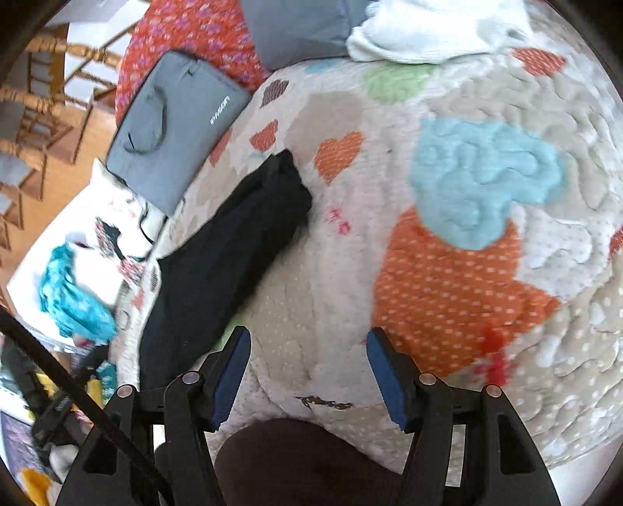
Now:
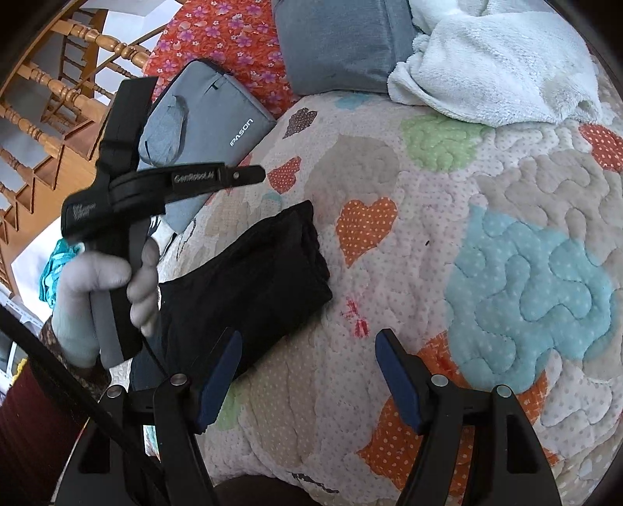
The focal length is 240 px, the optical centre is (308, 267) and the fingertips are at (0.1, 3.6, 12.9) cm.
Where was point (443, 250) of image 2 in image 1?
[402, 152]
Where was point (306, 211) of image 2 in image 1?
[286, 157]
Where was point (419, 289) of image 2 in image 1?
[386, 183]
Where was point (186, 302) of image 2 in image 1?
[184, 271]
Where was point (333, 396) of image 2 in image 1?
[330, 292]
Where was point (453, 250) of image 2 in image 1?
[409, 149]
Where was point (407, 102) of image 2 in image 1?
[365, 59]
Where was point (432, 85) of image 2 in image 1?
[383, 39]
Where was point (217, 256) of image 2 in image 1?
[209, 219]
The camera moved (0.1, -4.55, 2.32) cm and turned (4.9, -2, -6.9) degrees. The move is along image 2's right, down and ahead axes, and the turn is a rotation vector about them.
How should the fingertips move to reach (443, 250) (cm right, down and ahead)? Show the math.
Match in image 1: (402, 152)
Lens distortion: too large to triangulate
Estimated depth ≈ 11.5 cm
Right of the camera ≈ 7.3 cm
Down from the camera ≈ -0.9 cm
Offset = (right, down, depth) − fingertips = (7.3, -0.9, 11.5) − (0.1, 3.6, 12.9) = (7.2, -4.5, -1.4) cm
If I closed now, would that point be between the fingertips? no
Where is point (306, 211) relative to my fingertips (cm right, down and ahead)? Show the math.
Match in image 1: (286, 157)
Lens distortion: too large to triangulate
Estimated depth ≈ 22.1 cm
Right of the camera = (x − centre x) × depth / focal length = (306 − 308) × 22.1 / 240 = -0.2 cm
Down from the camera = (y − centre y) × depth / focal length = (211 − 267) × 22.1 / 240 = -5.2 cm
Offset = (right, down, depth) − fingertips = (-0.2, -5.2, 22.1) − (0.1, 3.6, 12.9) = (-0.3, -8.8, 9.2) cm
If I closed now, would that point be between the fingertips? no
